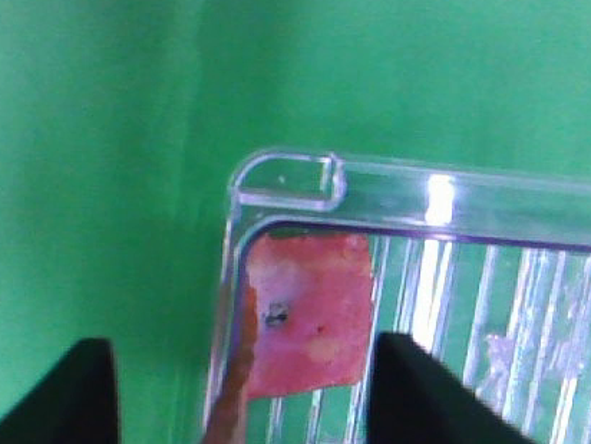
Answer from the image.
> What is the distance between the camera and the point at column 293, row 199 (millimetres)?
Looks like 141 mm.
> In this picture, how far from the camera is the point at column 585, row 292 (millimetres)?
Its depth is about 217 mm.
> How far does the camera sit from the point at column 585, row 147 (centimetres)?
Depth: 20.7 cm.
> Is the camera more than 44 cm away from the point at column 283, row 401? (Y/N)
N
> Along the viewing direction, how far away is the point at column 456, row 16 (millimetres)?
It's 188 mm away.
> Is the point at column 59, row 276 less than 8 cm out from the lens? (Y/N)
N
